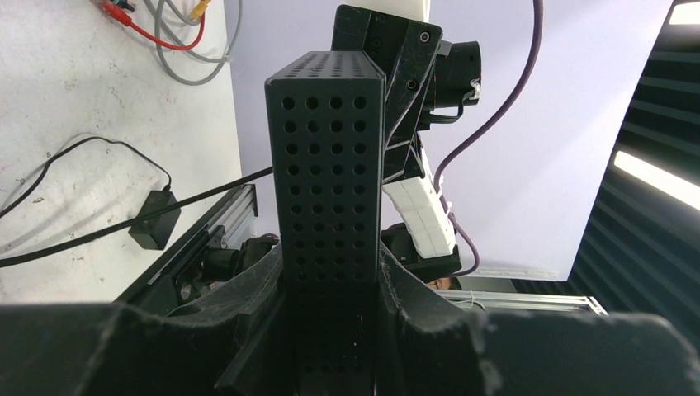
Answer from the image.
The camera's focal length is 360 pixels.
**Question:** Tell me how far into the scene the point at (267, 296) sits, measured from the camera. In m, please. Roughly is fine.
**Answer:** 0.09

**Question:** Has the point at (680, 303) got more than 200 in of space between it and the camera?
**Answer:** no

